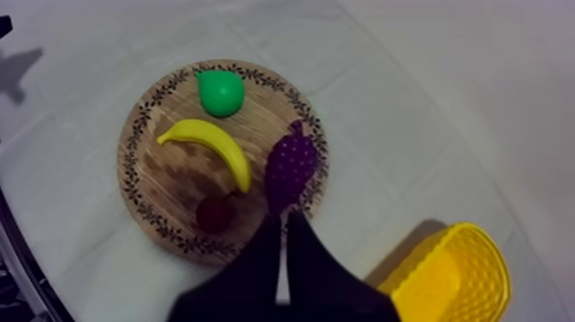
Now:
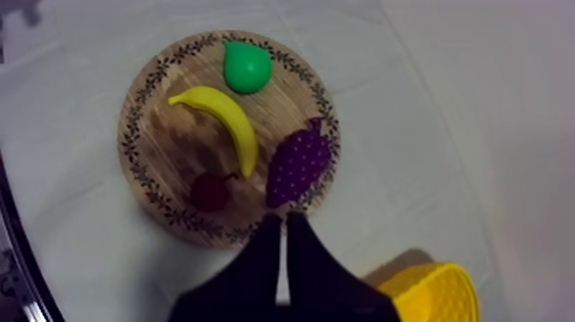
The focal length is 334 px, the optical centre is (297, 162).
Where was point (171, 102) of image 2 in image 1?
[160, 141]
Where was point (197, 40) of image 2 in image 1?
[170, 79]
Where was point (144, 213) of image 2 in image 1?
[159, 248]
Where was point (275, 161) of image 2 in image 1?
[268, 171]
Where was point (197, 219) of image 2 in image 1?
[209, 242]
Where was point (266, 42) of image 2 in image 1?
[234, 64]
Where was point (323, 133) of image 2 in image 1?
[306, 133]
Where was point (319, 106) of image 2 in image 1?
[297, 110]
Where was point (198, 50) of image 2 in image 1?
[174, 87]
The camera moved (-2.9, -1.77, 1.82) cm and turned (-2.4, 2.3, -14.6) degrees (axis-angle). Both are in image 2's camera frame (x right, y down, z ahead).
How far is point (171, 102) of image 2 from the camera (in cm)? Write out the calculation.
Same point in image 1: (160, 141)
Lens distortion: too large to triangulate
Depth ≈ 41.5 cm
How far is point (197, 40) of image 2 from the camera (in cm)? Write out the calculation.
Same point in image 1: (170, 79)
Lens distortion: too large to triangulate
Depth ≈ 44.1 cm
